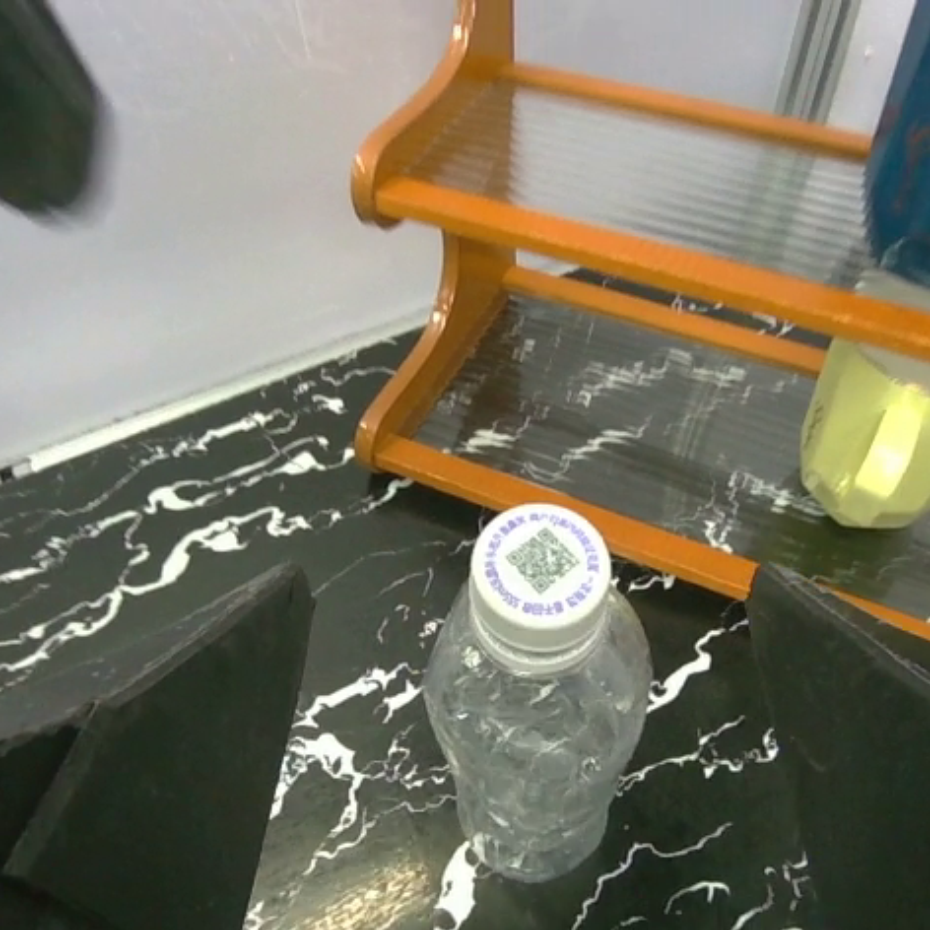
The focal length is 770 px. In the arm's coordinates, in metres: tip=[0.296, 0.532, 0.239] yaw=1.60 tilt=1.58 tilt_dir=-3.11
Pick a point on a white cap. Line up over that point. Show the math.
White cap: pixel (538, 560)
Where the gripper would land: (523, 628)
Error right in the image: about 0.003 m
Error up in the image: about 0.009 m
Image right, in the arm's axes = (cos(yaw), sin(yaw)) = (cos(1.60), sin(1.60)) = (-0.029, 1.000)
Image up, in the arm's axes = (-sin(yaw), cos(yaw)) = (-1.000, -0.029)
Move = error right * image right + error up * image up = 0.003 * (-0.029, 1.000) + 0.009 * (-1.000, -0.029) = (-0.009, 0.003) m
Target = tip + move = (0.296, 0.532) + (-0.009, 0.003) = (0.287, 0.535) m
Length of the move = sqrt((-0.009)^2 + 0.003^2) = 0.009 m
Lined up to begin with (within 0.02 m)? 0.009 < 0.02, so yes
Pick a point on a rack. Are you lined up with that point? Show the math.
Rack: pixel (706, 217)
Where the gripper would land: (523, 628)
Error right in the image: about 0.080 m
Error up in the image: about 0.225 m
Image right, in the arm's axes = (cos(yaw), sin(yaw)) = (cos(1.60), sin(1.60)) = (-0.029, 1.000)
Image up, in the arm's axes = (-sin(yaw), cos(yaw)) = (-1.000, -0.029)
Move = error right * image right + error up * image up = 0.080 * (-0.029, 1.000) + 0.225 * (-1.000, -0.029) = (-0.227, 0.073) m
Target = tip + move = (0.296, 0.532) + (-0.227, 0.073) = (0.069, 0.605) m
Length of the move = sqrt((-0.227)^2 + 0.073^2) = 0.238 m
Lined up (within 0.02 m)? 0.238 >= 0.02, so no
